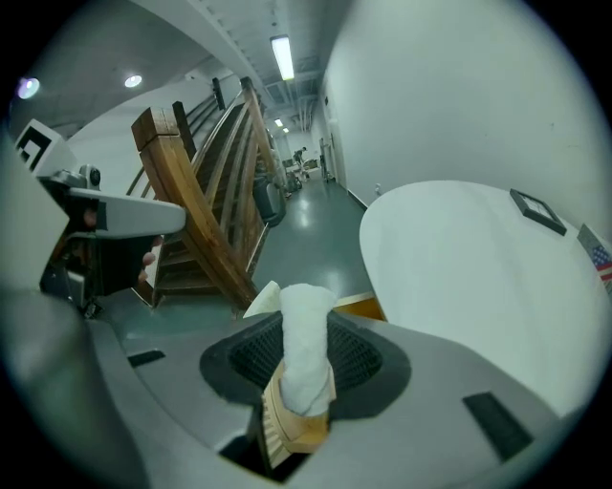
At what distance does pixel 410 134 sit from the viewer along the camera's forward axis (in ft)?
1.95

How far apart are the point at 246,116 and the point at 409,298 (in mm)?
2338

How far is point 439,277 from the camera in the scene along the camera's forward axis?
0.324ft

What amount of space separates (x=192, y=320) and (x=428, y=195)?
155.7 cm

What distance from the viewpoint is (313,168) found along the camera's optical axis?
13.244 feet

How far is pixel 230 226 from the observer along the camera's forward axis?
3.923 ft

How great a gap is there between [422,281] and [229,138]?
1.50 metres

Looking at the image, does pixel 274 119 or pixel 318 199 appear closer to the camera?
pixel 318 199

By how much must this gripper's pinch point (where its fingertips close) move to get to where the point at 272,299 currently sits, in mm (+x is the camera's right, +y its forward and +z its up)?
(-48, 109, -37)

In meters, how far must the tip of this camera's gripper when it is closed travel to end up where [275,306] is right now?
0.13

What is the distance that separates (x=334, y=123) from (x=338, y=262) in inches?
93.35

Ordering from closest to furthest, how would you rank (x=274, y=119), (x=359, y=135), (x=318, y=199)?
1. (x=359, y=135)
2. (x=318, y=199)
3. (x=274, y=119)

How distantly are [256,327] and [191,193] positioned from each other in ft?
2.41

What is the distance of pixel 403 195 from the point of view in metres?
0.25

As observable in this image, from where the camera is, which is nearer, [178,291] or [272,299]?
[272,299]

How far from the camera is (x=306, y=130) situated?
339.3 centimetres

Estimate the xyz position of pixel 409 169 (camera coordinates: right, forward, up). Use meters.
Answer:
(0.636, 0.723, 0.452)

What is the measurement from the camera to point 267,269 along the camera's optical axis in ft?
4.23

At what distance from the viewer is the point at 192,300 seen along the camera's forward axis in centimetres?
110.2

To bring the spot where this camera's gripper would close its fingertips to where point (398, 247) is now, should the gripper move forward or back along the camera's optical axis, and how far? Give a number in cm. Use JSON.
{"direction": "forward", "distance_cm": 3.5}

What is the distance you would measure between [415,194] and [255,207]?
163.4cm

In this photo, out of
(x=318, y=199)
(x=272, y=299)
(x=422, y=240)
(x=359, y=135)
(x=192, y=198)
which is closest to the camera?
(x=422, y=240)

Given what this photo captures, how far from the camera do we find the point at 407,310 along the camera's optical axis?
8.7 centimetres

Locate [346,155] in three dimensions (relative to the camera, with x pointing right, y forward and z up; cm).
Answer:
(60.1, 193.8, 131.9)

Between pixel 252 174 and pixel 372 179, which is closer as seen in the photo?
pixel 372 179

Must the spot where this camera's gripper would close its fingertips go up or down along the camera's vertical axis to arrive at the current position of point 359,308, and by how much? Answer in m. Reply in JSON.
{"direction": "down", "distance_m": 0.069}

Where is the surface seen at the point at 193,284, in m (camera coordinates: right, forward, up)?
(-1.045, 1.108, -0.385)
